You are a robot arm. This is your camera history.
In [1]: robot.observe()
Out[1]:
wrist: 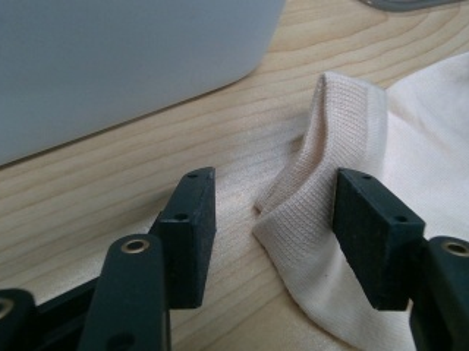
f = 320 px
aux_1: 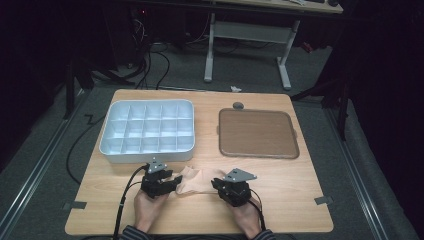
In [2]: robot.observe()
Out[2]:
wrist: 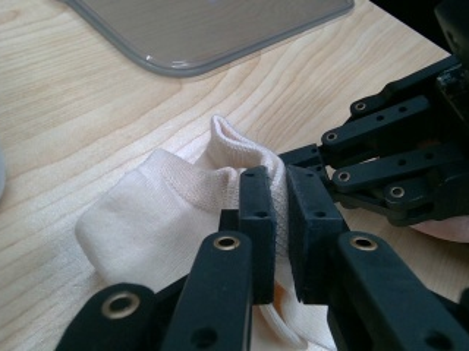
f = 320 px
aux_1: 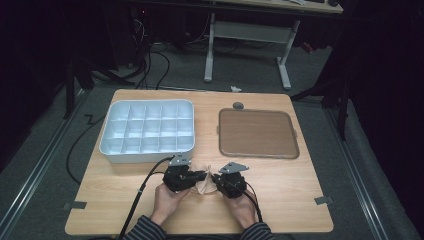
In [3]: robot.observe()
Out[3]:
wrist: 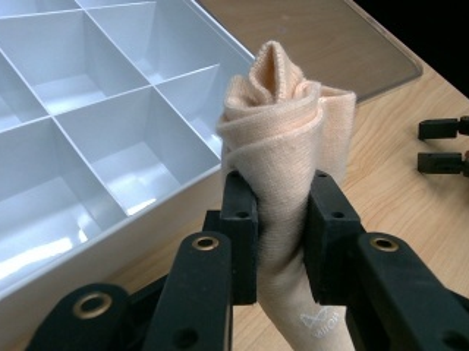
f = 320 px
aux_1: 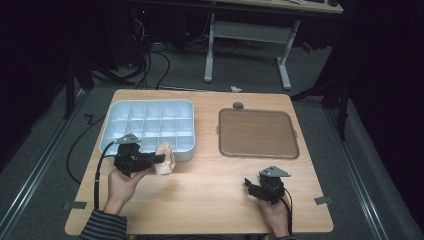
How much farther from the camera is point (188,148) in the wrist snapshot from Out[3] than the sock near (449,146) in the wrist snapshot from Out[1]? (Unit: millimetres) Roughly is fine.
53
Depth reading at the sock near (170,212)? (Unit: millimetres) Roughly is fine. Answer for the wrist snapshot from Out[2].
100
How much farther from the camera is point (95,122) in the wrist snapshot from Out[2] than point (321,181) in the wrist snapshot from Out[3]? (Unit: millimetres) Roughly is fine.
81
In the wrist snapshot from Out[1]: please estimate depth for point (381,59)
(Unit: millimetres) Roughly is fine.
185
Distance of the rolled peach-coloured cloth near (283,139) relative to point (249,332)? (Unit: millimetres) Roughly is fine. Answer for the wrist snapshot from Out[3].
153
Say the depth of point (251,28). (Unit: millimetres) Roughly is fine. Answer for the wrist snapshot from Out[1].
121
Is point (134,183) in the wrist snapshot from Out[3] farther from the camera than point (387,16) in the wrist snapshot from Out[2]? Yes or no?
no
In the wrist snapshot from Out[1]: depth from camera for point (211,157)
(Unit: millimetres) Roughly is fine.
128
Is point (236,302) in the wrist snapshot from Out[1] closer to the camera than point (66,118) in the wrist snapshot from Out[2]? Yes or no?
yes
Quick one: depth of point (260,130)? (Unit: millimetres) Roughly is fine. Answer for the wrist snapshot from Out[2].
206
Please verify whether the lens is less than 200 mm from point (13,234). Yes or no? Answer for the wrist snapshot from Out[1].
yes
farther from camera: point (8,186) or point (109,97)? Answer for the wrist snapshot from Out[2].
point (109,97)
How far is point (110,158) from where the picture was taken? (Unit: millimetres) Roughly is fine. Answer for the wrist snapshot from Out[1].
119
